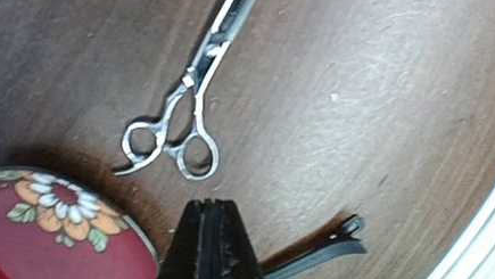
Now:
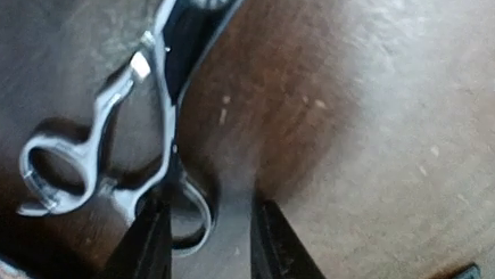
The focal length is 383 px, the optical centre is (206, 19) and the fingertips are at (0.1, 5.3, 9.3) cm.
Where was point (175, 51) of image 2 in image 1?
[199, 73]
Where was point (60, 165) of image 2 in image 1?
[144, 138]
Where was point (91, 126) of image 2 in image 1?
[163, 113]
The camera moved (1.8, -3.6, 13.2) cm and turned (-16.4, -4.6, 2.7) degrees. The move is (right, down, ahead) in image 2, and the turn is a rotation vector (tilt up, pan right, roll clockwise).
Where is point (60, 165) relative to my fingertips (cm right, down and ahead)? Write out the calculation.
Match in image 1: (144, 138)
Lens distortion: significant, but it mostly cancels in the depth
Corrected for the turn = (144, 138) rotated by (16.4, 4.6, -2.7) degrees = (180, 26)
Parallax in y = 26 − 165 = -139 px
Pixels from centre = 26 − 19 = 7 px
Depth = (focal length × move down − pixels from centre × move ahead) ÷ parallax = (383 × (-3.6) − 7 × 13.2) ÷ (-139) = (-1378.8 − 92.4) ÷ (-139) = -1471.2 ÷ (-139) = 10.6 cm
Right of the camera ≈ -4.5 cm
Down from the camera ≈ 4.5 cm
From the fingertips = (right, down, depth) − fingertips = (-4.5, 4.5, 10.6) − (0.1, 5.3, 9.3) = (-4.6, -0.8, 1.3) cm
Would the fingertips close on that exact spot? maybe
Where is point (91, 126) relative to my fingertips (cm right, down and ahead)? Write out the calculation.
Match in image 1: (163, 113)
Lens distortion: small
Corrected for the turn = (163, 113) rotated by (16.4, 4.6, -2.7) degrees = (197, 2)
Parallax in y = 2 − 126 = -124 px
Pixels from centre = 2 − 19 = -17 px
Depth = (focal length × move down − pixels from centre × move ahead) ÷ parallax = (383 × (-3.6) − (-17) × 13.2) ÷ (-124) = (-1378.8 − (-224.4)) ÷ (-124) = -1154.4 ÷ (-124) = 9.3 cm
Right of the camera ≈ -3.0 cm
Down from the camera ≈ 2.8 cm
From the fingertips = (right, down, depth) − fingertips = (-3.0, 2.8, 9.3) − (0.1, 5.3, 9.3) = (-3.1, -2.5, 0.0) cm
Would the fingertips close on that exact spot? no
